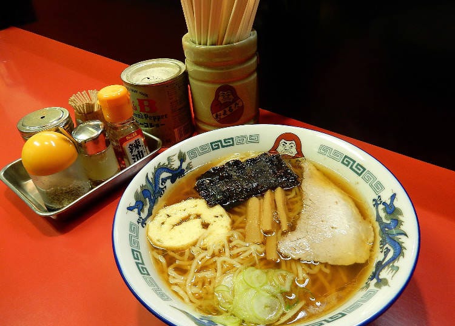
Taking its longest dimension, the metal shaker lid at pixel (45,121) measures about 0.054 meters.
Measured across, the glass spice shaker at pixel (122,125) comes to 0.029 meters.
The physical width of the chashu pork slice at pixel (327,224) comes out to 0.070 meters.
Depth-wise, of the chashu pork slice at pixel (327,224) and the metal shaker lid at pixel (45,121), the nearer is the chashu pork slice.
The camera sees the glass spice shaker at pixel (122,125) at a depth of 0.436 meters.
